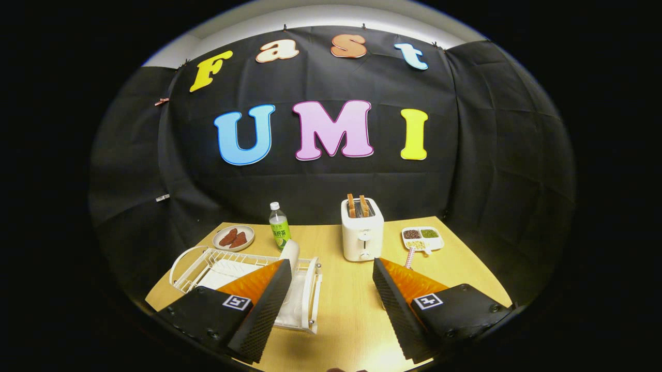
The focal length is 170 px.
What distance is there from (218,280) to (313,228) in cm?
47.8

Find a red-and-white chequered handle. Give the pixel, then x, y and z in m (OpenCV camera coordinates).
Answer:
(410, 257), at (0.177, 0.172, 0.340)

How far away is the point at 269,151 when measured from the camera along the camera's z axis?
693mm

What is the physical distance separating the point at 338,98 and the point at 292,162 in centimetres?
39.5

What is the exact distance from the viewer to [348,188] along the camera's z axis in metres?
0.790

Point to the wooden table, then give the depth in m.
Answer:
(341, 310), 0.312 m

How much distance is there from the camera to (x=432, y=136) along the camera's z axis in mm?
753

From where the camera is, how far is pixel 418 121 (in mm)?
721

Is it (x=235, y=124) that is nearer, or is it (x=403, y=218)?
(x=235, y=124)

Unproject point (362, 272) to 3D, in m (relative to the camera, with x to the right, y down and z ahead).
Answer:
(0.083, 0.272, 0.448)

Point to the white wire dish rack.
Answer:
(194, 263)

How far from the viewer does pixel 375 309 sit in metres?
0.305

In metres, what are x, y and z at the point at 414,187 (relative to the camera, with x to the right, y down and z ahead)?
(0.424, -0.034, 0.832)

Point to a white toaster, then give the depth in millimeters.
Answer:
(362, 235), 450 millimeters

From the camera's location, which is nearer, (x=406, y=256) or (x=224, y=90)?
(x=406, y=256)

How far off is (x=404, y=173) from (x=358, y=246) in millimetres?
525

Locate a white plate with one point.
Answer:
[290,251]

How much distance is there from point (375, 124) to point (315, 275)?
0.731 metres

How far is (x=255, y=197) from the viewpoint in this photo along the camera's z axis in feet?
2.514

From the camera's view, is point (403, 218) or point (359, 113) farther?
point (403, 218)

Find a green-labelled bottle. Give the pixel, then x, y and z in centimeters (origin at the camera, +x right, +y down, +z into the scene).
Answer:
[279,227], at (-17.8, 12.8, 51.5)

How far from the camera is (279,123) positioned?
0.656m

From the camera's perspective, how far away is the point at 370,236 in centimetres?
44.6
